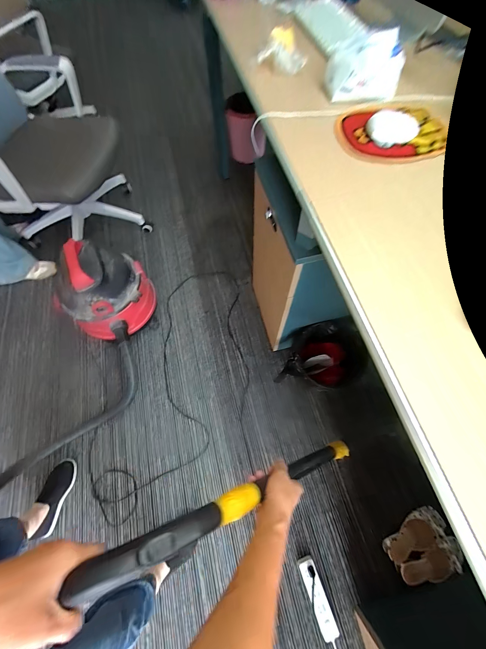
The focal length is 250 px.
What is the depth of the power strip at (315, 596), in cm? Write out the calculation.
Edge pixels: (303, 557), (336, 648)
Real span ≈ 31.7 cm
Span in pixels = √((336 − 303)² + (648 − 557)²) = 97 px
Depth = focal length × real span / span in pixels = 250 × 31.7 / 97 = 81.7 cm
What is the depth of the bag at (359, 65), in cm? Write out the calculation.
Edge pixels: (326, 65), (404, 65)
Real span ≈ 18.4 cm
Span in pixels = 404 − 326 = 78 px
Depth = focal length × real span / span in pixels = 250 × 18.4 / 78 = 59.0 cm
